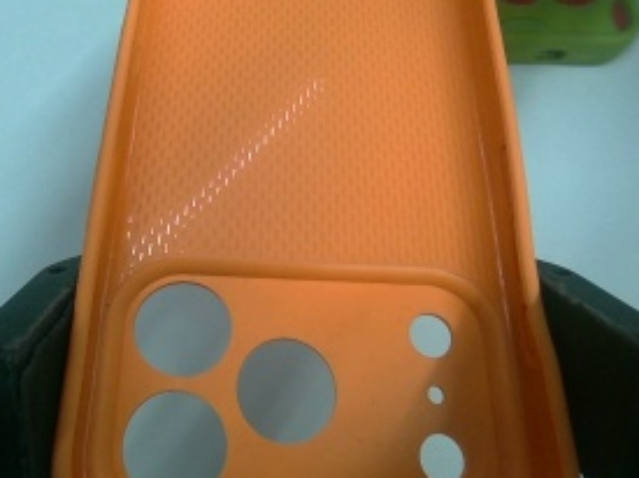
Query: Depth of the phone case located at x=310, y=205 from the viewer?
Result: 96mm
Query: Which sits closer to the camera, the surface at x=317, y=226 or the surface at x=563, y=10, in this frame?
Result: the surface at x=317, y=226
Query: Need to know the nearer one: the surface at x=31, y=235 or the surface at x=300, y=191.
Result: the surface at x=300, y=191
